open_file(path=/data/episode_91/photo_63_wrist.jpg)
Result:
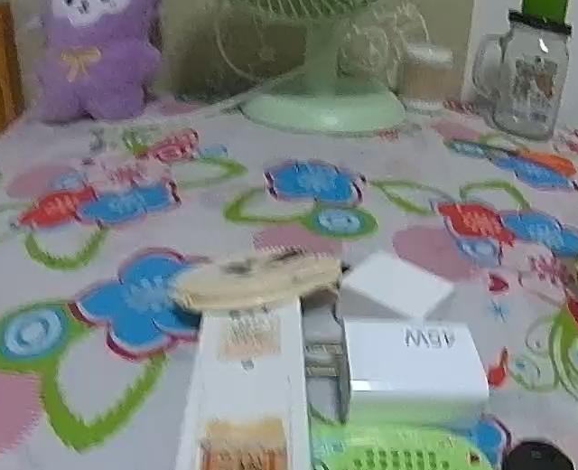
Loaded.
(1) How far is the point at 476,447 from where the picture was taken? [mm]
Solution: 202
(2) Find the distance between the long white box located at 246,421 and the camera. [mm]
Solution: 174
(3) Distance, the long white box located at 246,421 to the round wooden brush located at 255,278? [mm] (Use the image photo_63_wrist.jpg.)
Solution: 90
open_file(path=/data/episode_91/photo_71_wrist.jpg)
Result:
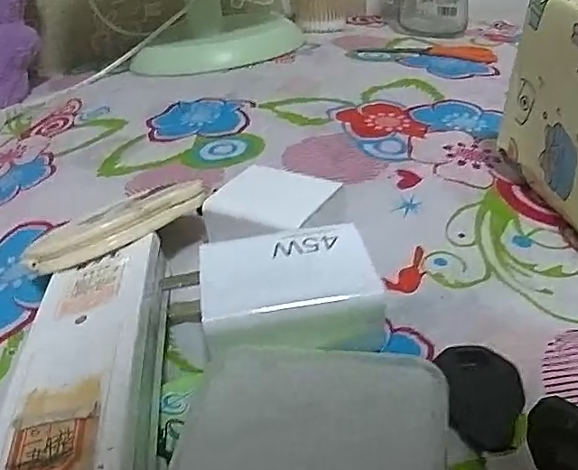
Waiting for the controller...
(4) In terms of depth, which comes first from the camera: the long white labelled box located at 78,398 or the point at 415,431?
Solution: point at 415,431
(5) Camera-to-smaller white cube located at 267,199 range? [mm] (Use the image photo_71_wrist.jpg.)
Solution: 219
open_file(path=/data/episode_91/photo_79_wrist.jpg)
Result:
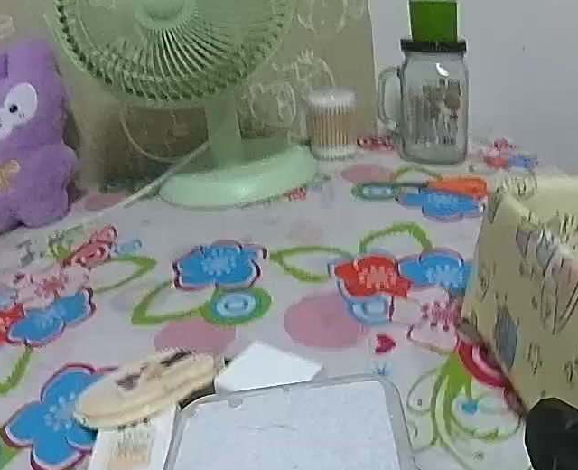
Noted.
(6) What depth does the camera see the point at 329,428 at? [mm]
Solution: 115
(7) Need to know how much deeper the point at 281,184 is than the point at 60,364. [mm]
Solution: 223
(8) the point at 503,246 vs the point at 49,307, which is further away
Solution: point at 49,307
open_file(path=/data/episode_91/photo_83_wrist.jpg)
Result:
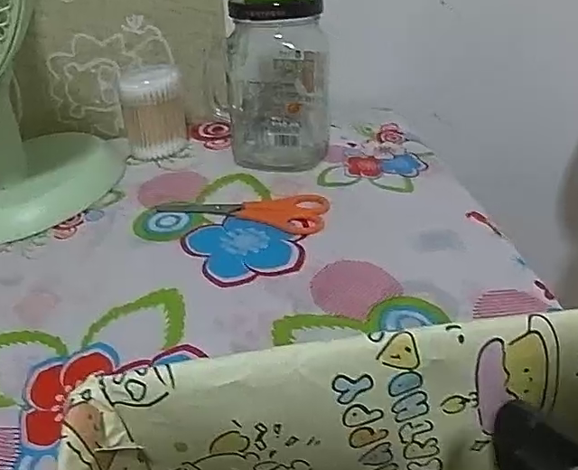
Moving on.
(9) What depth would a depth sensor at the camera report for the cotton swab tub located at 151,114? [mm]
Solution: 467
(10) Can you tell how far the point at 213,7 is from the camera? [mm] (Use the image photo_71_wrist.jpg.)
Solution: 505
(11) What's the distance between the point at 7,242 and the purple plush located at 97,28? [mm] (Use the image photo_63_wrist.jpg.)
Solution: 287
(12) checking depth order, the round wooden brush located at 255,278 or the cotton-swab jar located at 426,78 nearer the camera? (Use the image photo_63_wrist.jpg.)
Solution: round wooden brush
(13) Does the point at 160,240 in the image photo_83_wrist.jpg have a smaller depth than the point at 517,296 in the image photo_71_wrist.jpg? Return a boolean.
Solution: False
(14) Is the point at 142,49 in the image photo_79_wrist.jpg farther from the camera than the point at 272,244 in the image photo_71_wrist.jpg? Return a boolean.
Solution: True
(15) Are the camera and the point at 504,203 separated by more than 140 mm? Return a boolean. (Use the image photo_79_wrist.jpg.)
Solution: True
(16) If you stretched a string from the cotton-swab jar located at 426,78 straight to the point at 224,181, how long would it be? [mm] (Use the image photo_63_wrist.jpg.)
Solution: 311
